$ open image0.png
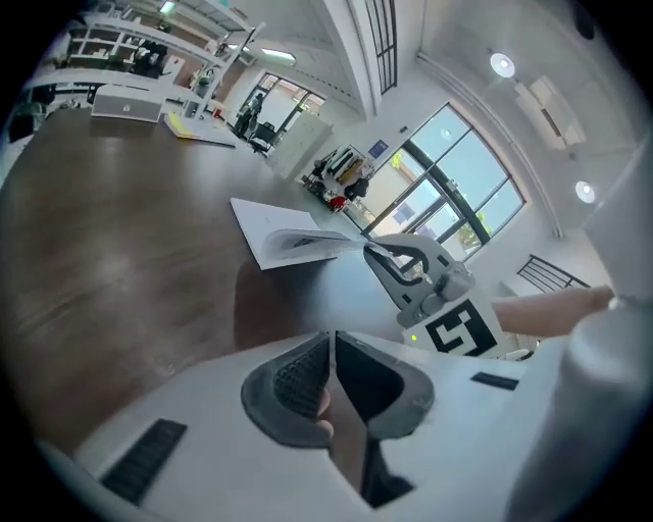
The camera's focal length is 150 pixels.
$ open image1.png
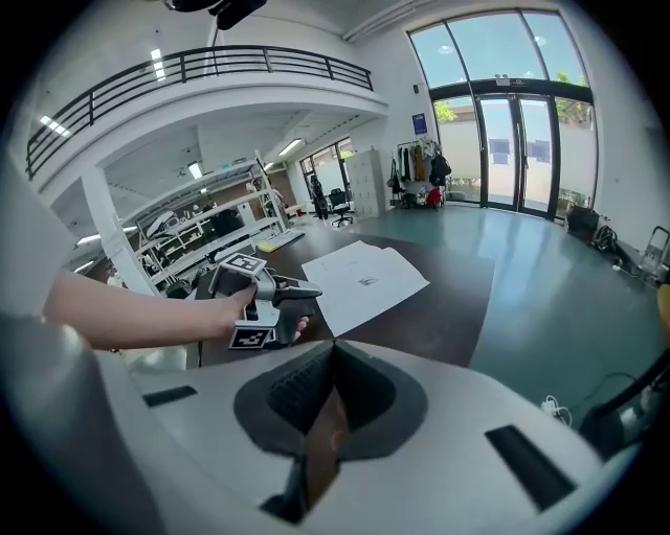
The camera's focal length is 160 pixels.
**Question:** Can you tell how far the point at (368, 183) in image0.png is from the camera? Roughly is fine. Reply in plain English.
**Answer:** 11 feet or so.

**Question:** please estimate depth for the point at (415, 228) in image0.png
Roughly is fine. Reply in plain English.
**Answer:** It's about 12 feet away.

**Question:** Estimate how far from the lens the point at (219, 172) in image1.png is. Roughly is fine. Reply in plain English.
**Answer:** About 5 feet from the camera.

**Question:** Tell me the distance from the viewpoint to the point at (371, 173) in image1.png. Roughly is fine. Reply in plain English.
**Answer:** 12 feet or so.

